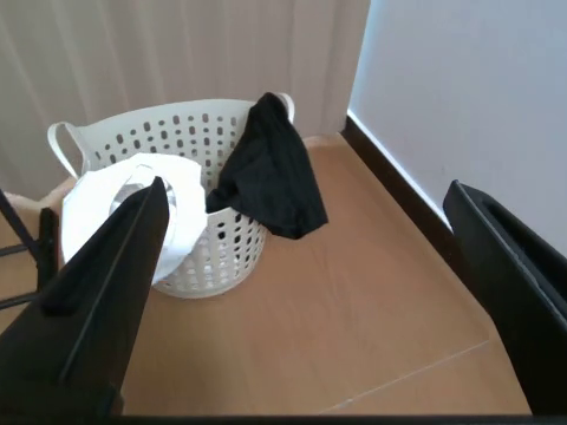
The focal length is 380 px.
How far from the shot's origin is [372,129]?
1.208 metres

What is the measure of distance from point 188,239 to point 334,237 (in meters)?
0.537

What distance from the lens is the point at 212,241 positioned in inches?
28.11

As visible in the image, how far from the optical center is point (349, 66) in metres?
1.172

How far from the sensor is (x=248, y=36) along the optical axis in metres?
0.989

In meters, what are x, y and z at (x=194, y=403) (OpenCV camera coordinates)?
(-0.175, 0.378, 0.759)

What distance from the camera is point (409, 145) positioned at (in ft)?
3.497

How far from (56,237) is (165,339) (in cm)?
42.9

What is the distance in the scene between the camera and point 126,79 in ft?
3.172

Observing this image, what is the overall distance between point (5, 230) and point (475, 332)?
122.4 centimetres

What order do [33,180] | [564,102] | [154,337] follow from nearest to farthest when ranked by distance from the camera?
[564,102] → [154,337] → [33,180]

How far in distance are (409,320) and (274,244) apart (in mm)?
381

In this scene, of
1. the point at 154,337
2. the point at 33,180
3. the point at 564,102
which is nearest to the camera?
the point at 564,102

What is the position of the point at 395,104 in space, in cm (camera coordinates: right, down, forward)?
(31.3, -30.1, 107.5)

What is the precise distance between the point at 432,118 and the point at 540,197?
1.051 feet

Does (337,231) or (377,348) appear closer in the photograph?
(377,348)

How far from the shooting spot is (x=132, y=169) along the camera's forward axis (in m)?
0.618

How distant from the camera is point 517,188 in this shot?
78.0cm

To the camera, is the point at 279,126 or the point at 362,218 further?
the point at 362,218

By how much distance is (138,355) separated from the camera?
81.1 cm

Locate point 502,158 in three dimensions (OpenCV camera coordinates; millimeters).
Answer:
(454, -111, 795)

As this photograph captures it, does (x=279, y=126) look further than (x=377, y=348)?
No

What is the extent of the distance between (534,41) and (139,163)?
2.326 ft
